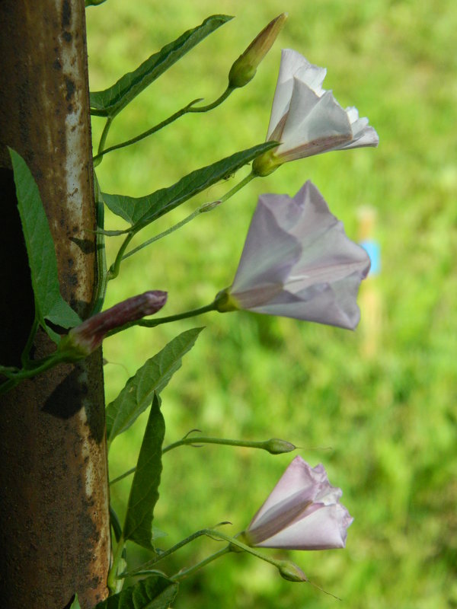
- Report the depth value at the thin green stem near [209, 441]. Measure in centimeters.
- 27.9 centimeters
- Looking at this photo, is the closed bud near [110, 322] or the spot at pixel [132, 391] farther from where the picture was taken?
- the spot at pixel [132, 391]
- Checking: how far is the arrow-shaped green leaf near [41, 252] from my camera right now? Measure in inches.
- 9.3 inches
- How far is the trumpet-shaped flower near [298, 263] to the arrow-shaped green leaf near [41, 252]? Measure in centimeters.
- 4.7 centimeters
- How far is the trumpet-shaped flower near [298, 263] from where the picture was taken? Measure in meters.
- 0.246 meters
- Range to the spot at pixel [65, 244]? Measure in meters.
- 0.247 meters
